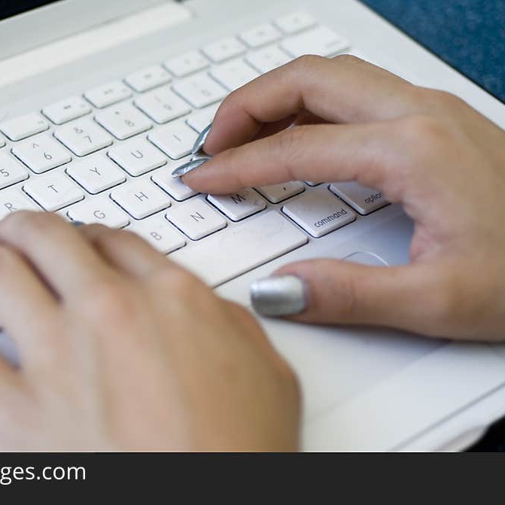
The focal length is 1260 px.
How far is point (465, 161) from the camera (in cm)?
40.2
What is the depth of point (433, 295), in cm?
38.6
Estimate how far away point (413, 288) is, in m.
0.385
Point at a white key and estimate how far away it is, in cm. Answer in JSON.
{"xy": [240, 247], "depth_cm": 42.0}
